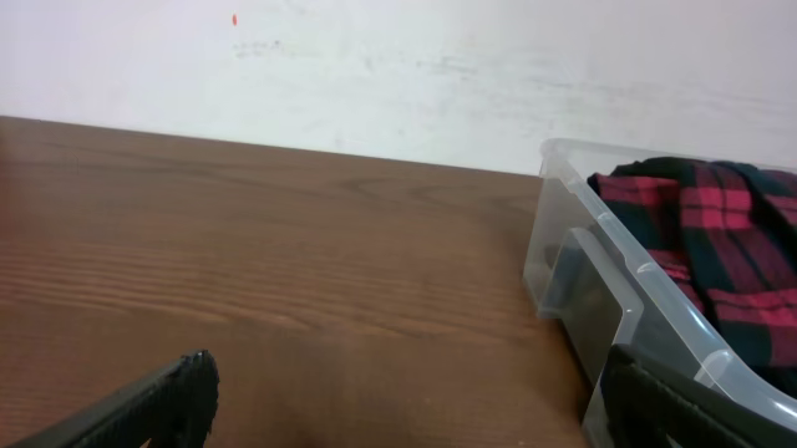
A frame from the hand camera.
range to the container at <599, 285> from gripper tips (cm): 21.9
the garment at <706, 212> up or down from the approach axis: down
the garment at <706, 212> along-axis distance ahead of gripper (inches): 6.6
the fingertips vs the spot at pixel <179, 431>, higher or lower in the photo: higher
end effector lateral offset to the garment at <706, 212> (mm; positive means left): -199
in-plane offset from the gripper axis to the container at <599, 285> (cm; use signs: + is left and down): [-13.3, 8.3]
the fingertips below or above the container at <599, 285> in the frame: below
